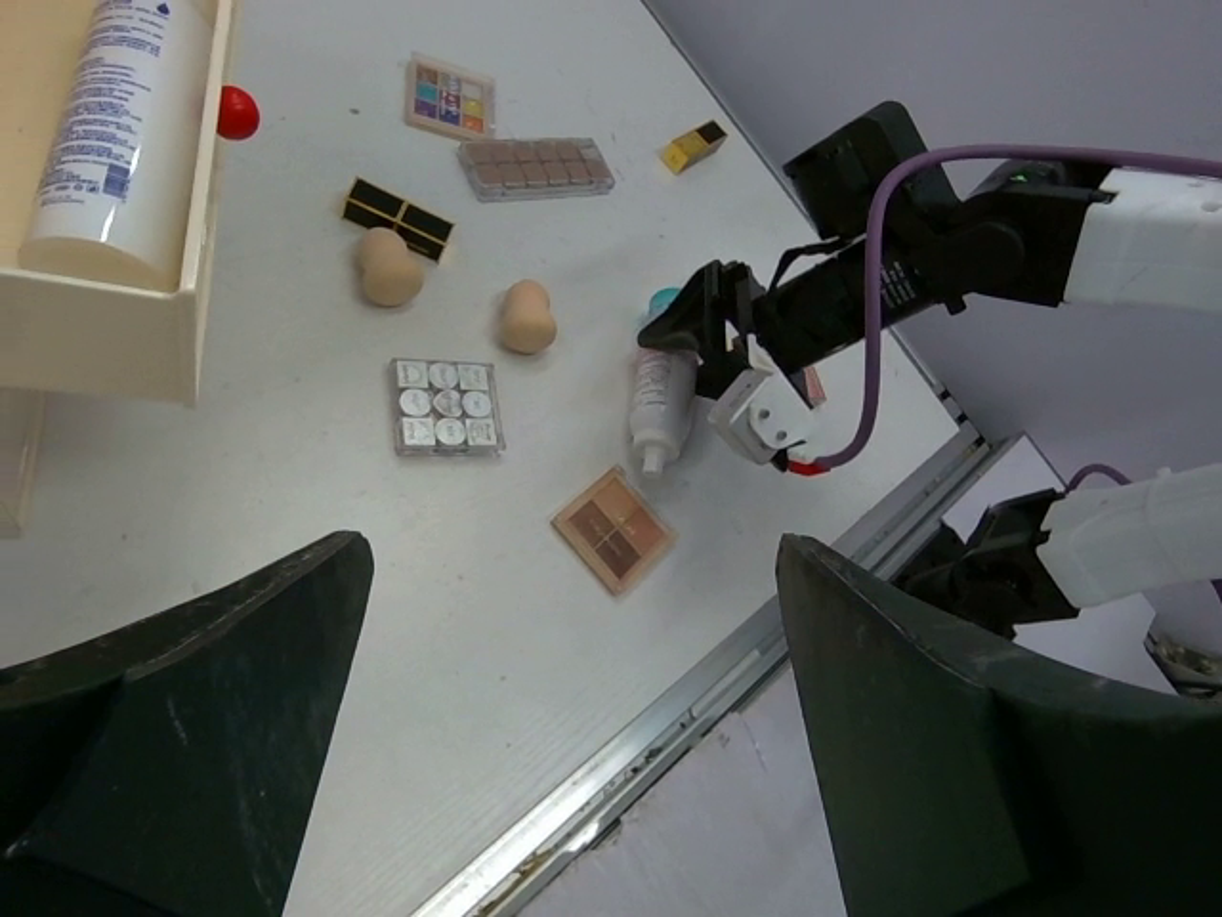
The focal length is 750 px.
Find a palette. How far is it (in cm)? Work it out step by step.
Pixel: (451, 100)
Edges: (406, 87), (492, 112)
Size in pixels = sqrt((492 - 406)**2 + (112 - 87)**2) = 90 px
Physical size ~ 7.1 cm
Depth = focal length * physical size / size in pixels = 750 * 7.1 / 90 = 59.2 cm
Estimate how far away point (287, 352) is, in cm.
46.8
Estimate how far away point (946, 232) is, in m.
0.40
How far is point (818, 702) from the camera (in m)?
0.12
